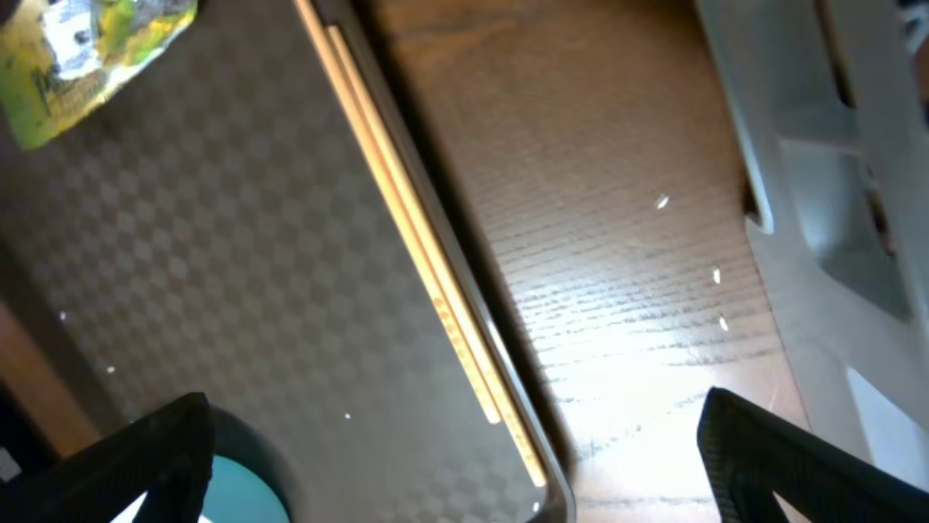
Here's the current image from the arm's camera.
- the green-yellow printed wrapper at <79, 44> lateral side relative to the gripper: left
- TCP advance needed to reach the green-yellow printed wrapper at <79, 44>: 7.0 in
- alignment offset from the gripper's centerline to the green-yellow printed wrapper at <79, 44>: 7.4 in to the left, 2.8 in up
